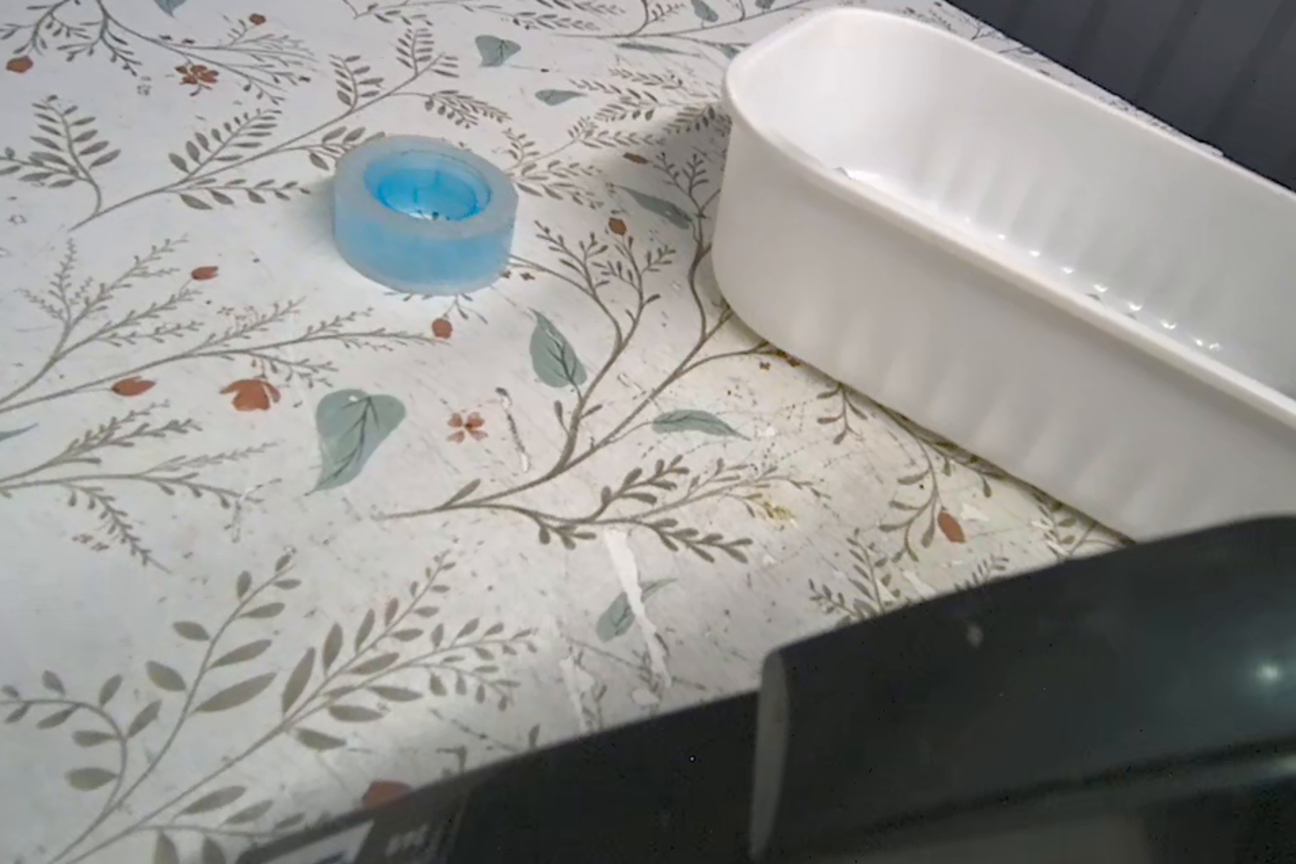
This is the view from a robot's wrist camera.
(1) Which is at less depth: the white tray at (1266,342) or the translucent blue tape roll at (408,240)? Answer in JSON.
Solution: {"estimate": "translucent blue tape roll"}
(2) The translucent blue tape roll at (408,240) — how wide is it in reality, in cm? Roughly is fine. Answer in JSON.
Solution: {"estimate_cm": 5}
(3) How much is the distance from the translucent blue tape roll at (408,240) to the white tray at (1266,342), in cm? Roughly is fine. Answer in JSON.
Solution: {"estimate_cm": 32}
